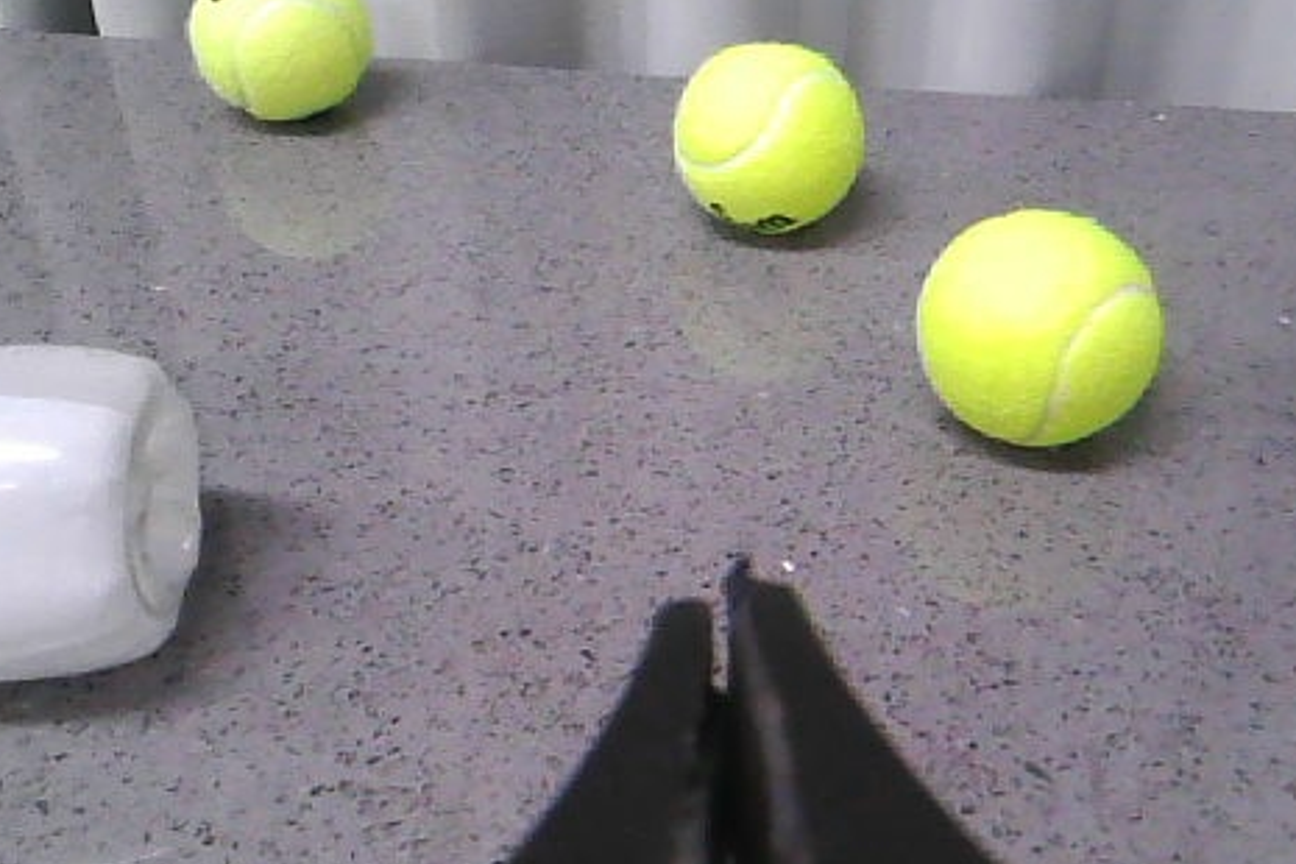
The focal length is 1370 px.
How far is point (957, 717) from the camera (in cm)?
31.3
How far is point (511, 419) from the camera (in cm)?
40.1
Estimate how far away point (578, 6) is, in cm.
63.3
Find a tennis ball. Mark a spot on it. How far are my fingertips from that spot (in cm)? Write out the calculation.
Where the fingertips would meet: pixel (740, 695), depth ~ 11.7 cm
Tennis ball: pixel (1038, 307), depth ~ 36.0 cm
Ahead = object depth - fingertip depth = 36.0 - 11.7 = 24.3 cm
Right of the fingertips ~ 8.5 cm
Down from the fingertips ~ -3.5 cm
Total distance = sqrt(ahead**2 + right**2 + down**2) = sqrt(24.3**2 + 8.5**2 + (-3.5)**2) = 26.0 cm
